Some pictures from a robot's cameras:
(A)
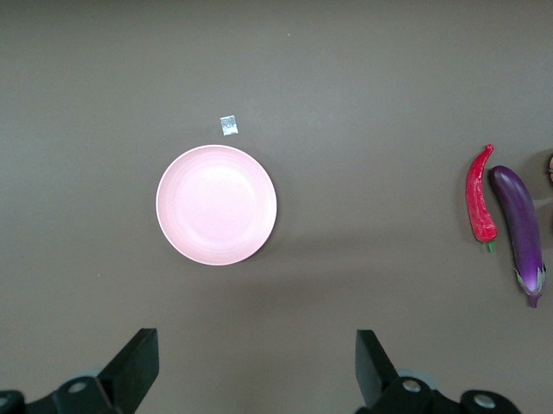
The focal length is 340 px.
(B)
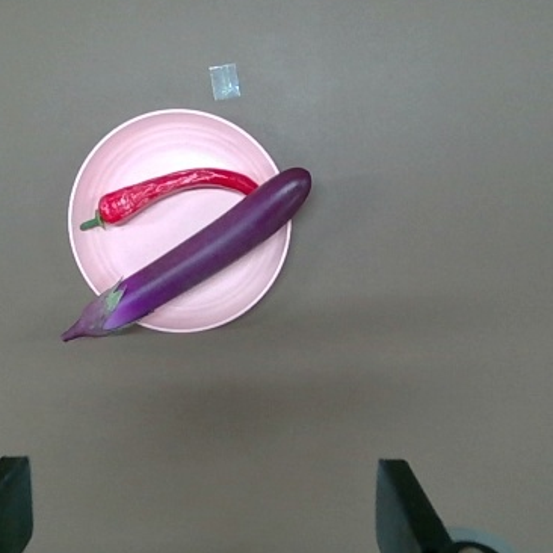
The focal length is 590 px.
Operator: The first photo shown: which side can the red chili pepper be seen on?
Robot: Right.
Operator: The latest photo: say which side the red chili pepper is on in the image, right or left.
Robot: Left.
